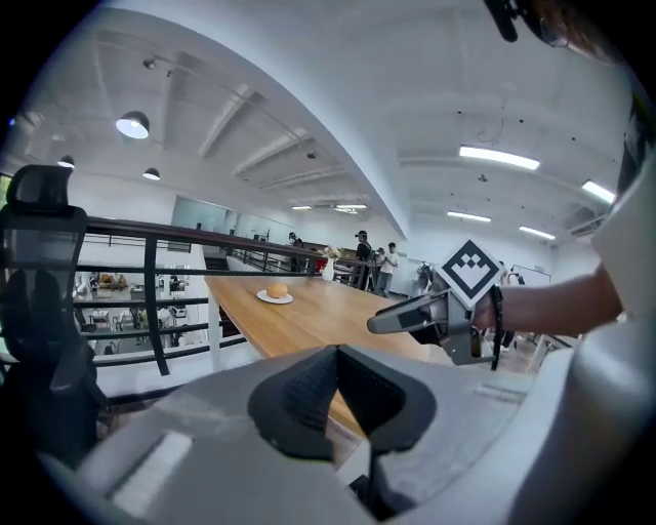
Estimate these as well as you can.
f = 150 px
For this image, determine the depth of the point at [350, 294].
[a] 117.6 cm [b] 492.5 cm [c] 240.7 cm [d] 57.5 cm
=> [a] 117.6 cm
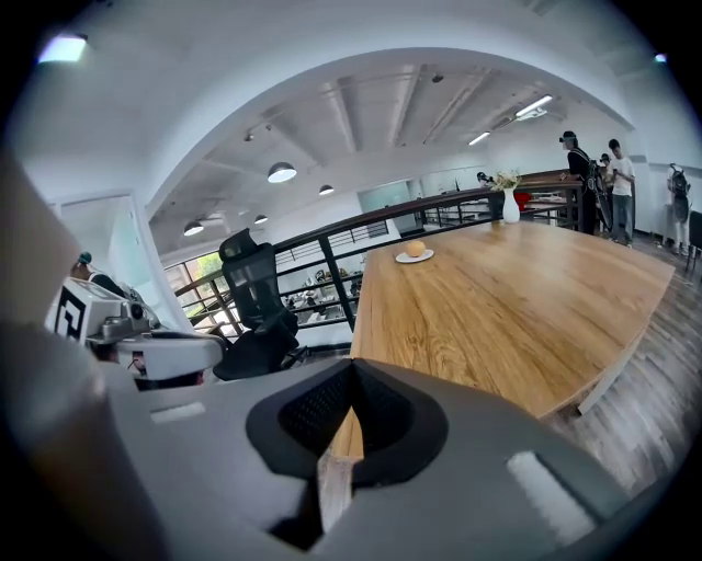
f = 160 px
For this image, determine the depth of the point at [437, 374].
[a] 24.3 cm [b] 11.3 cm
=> [a] 24.3 cm
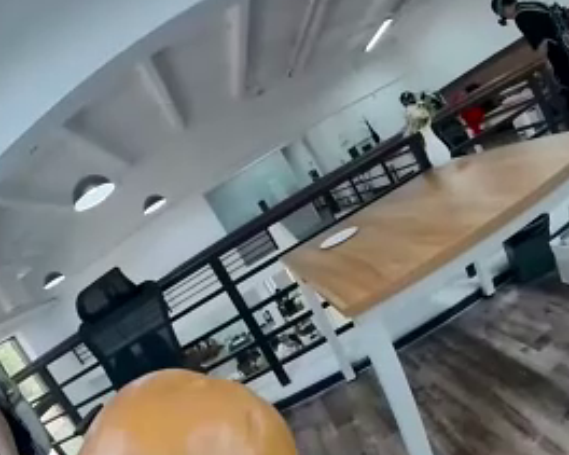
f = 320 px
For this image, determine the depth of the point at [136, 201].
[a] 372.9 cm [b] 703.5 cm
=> [b] 703.5 cm
